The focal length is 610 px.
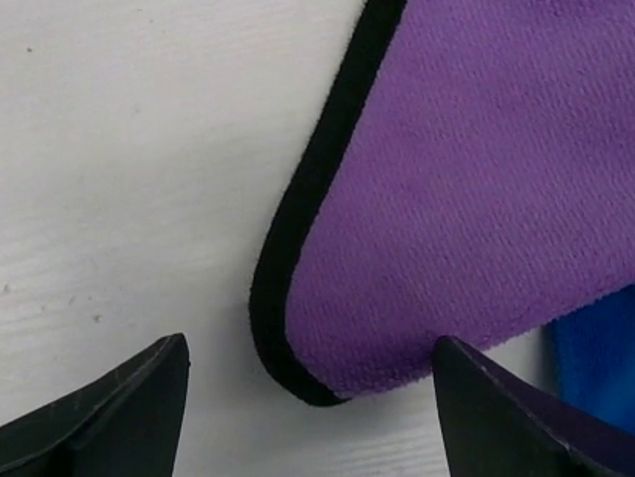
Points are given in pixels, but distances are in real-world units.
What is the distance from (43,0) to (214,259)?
81mm

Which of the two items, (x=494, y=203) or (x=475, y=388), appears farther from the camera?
(x=494, y=203)

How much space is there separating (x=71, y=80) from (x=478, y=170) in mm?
112

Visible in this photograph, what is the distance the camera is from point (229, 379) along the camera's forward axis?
0.555ft

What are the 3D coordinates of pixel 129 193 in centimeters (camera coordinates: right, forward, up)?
(-5.1, 16.5, 1.2)

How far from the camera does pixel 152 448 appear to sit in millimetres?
115

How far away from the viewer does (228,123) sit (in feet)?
0.55

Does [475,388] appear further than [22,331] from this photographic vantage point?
No

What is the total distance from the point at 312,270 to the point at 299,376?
0.03 meters

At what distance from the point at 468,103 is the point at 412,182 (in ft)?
0.09

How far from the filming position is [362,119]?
168 millimetres

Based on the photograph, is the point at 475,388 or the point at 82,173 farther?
the point at 82,173

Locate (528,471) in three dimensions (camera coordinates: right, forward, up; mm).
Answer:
(30, 84, -33)

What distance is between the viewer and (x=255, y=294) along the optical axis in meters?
0.17

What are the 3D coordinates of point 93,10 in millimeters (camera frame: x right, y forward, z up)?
(-60, 163, 60)

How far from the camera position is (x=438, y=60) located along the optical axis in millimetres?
168

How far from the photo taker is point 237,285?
16.9 cm

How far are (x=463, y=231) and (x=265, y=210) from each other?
0.06 metres

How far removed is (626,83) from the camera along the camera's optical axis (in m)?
0.16

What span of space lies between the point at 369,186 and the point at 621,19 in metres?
0.08

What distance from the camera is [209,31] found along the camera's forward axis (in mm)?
167
